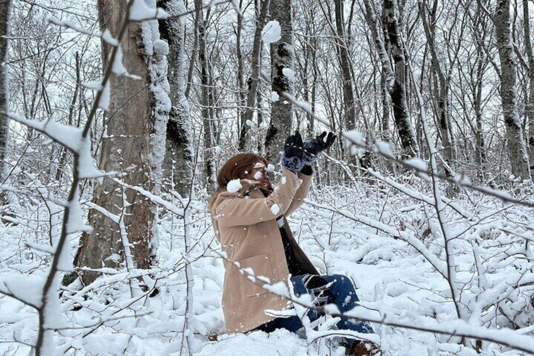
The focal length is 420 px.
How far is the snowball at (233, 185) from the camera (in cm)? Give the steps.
Edges: (226, 185), (242, 185)
Real size ~ 6.9 cm
Apparent size = 242 - 226 = 16 px
Distance from the camera = focal length * real size / apparent size = 420 * 6.9 / 16 = 181.1 cm
